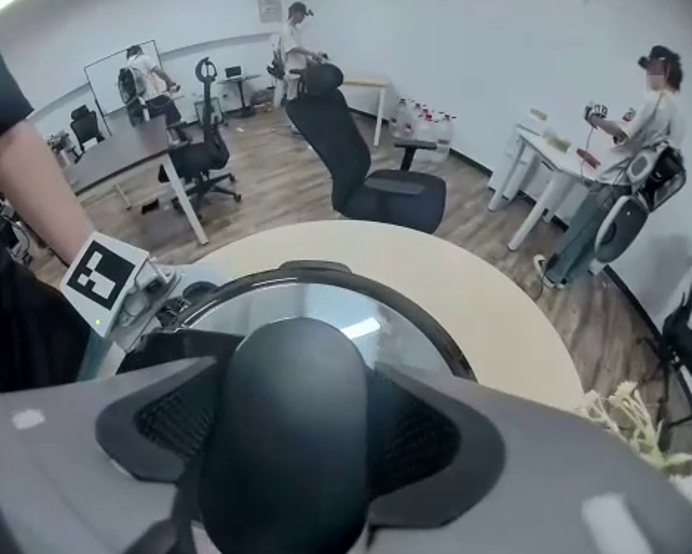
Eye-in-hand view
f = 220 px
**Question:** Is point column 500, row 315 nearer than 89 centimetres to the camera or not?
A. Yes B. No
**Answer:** A

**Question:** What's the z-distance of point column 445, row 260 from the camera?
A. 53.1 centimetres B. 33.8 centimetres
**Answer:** A

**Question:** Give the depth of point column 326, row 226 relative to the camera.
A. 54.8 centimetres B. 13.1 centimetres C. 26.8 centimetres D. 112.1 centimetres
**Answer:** A

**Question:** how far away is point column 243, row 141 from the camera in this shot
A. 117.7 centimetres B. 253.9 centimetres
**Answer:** B

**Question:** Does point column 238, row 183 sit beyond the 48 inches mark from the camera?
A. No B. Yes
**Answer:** B

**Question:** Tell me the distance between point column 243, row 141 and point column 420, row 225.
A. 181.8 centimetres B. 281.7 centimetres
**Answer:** B

